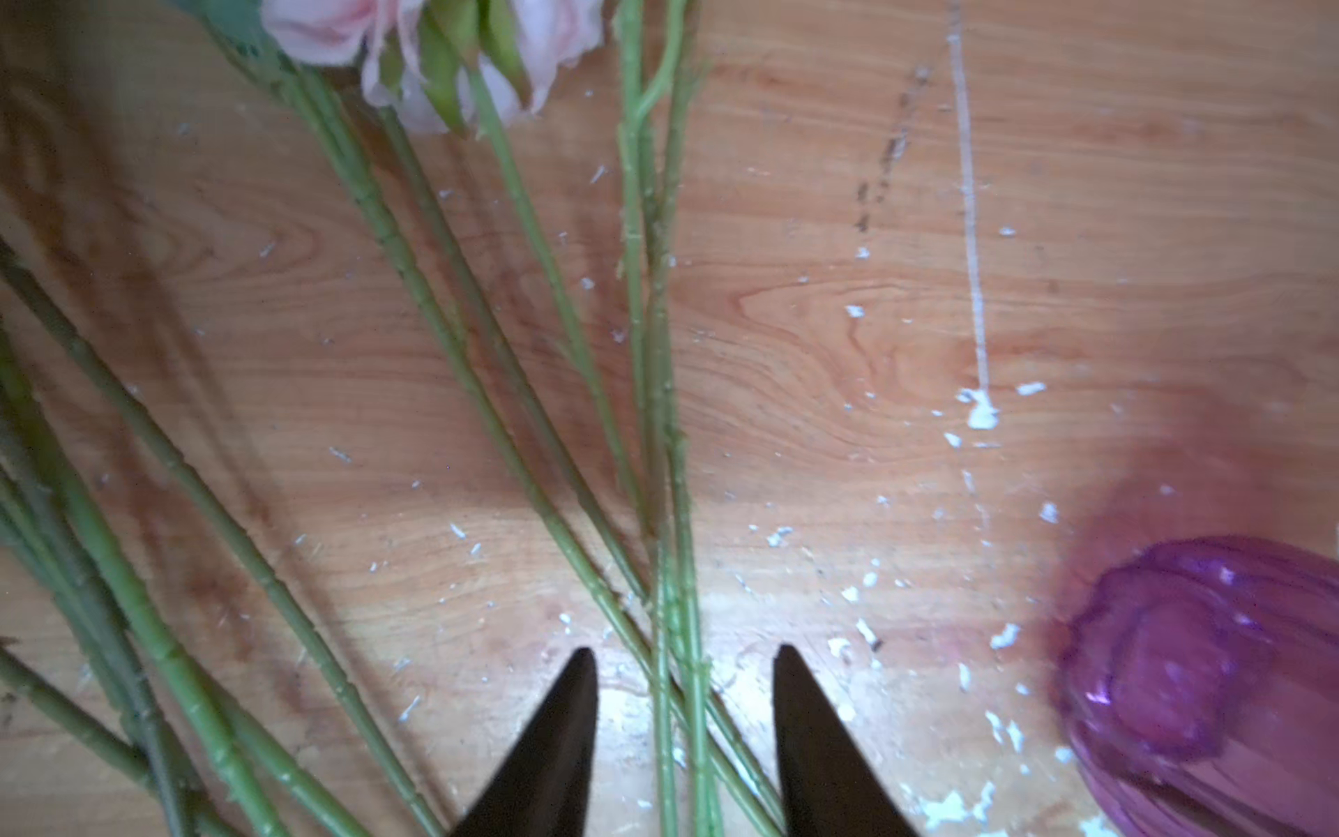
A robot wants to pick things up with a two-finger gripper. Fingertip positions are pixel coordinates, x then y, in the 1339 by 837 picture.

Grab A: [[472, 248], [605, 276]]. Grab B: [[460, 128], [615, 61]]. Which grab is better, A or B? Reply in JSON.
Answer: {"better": "A", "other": "misses"}

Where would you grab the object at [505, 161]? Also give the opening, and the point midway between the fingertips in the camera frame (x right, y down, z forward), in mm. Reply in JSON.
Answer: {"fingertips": [[491, 249], [577, 215]], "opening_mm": 27, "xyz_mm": [-42, -48, 139]}

